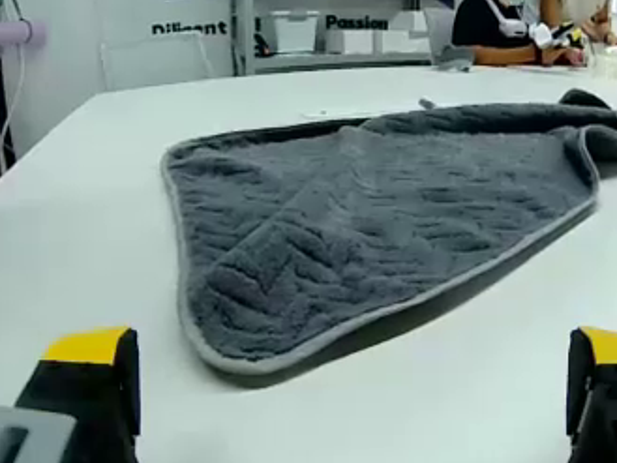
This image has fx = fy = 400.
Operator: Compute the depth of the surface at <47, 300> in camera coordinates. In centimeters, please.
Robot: 22.4
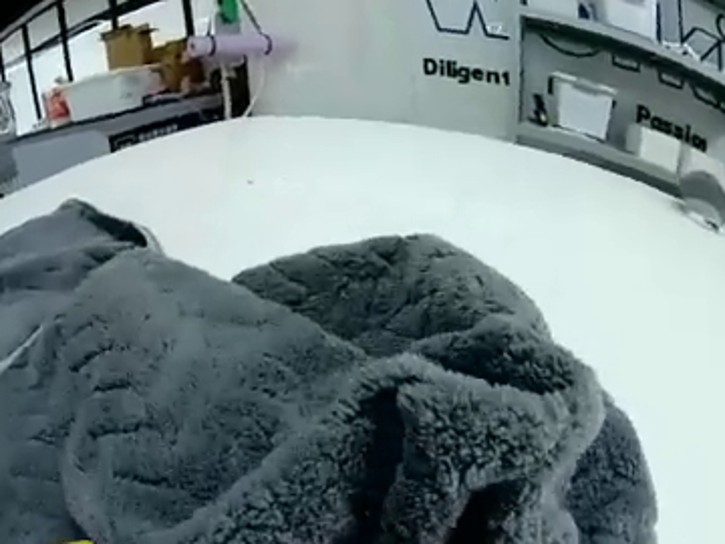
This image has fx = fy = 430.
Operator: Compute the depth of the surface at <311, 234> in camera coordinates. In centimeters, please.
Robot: 35.1
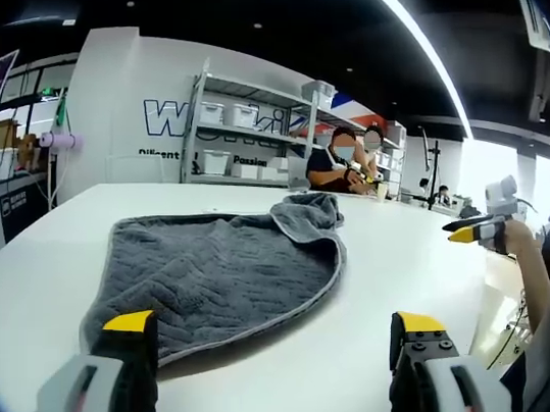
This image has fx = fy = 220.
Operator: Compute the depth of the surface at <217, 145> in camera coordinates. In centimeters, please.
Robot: 305.7
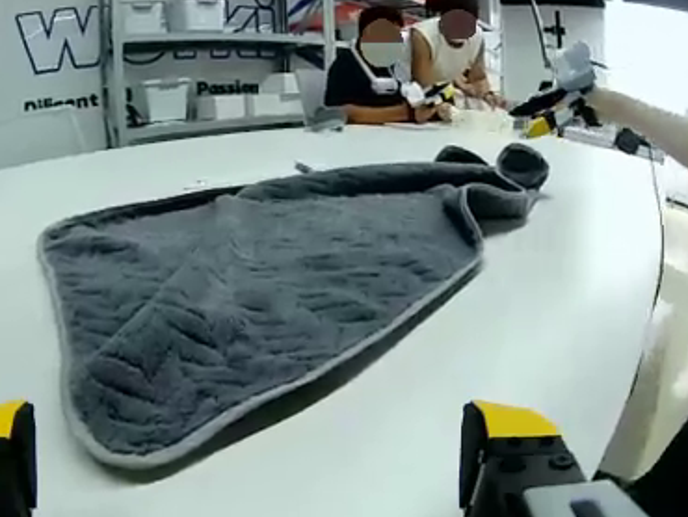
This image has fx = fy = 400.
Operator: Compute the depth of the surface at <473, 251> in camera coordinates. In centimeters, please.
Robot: 35.6
